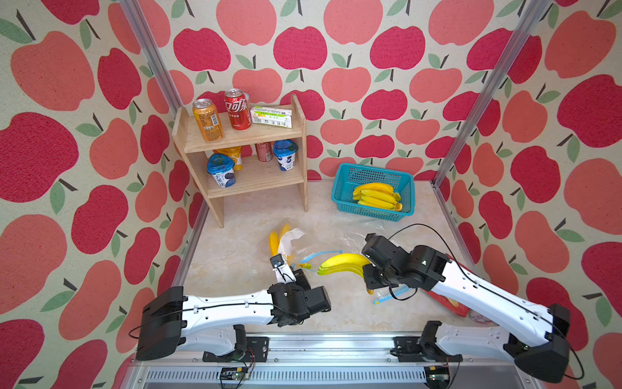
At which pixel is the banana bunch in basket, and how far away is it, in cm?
(382, 195), 104.3 cm
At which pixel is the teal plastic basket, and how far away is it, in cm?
(373, 192), 104.5 cm
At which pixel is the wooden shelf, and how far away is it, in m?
(255, 176), 0.974 m
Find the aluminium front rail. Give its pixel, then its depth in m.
(302, 357), 0.752 m
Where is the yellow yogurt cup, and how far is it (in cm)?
(234, 152), 90.6 cm
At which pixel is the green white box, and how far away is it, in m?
(263, 116), 0.783 m
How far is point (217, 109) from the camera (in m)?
0.70
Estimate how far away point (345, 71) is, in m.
0.88
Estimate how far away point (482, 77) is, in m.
0.88
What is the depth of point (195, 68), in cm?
85.6
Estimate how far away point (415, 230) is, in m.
1.05
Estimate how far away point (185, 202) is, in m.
1.04
